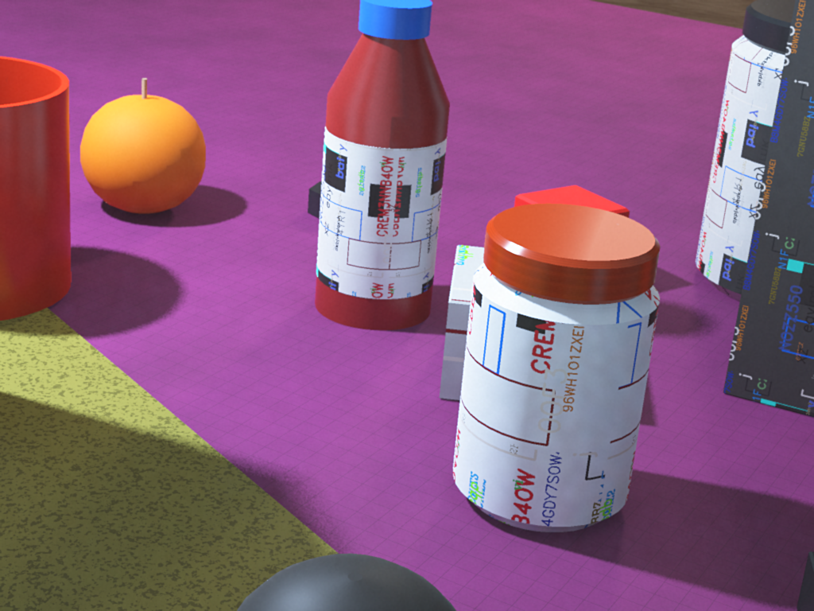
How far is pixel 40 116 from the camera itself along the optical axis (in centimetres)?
59.5

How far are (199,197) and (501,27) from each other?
0.528 meters

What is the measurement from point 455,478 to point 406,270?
0.472 ft

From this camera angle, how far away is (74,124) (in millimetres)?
885

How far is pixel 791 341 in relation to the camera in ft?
1.930

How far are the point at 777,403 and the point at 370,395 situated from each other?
6.60 inches

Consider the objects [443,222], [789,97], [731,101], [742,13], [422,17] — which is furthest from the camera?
[742,13]

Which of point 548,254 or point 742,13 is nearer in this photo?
point 548,254

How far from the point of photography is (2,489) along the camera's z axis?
0.491 m

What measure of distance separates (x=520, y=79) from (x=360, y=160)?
49.0cm

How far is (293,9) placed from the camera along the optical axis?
124.0 centimetres

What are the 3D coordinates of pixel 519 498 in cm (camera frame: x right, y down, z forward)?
(3.8, 6.4, 48.7)

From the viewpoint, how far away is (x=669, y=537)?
500mm

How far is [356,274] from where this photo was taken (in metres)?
0.631

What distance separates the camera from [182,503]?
49.2cm

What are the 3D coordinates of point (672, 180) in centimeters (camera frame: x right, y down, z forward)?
(15.9, -7.5, 87.7)

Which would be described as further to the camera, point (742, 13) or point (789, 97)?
point (742, 13)
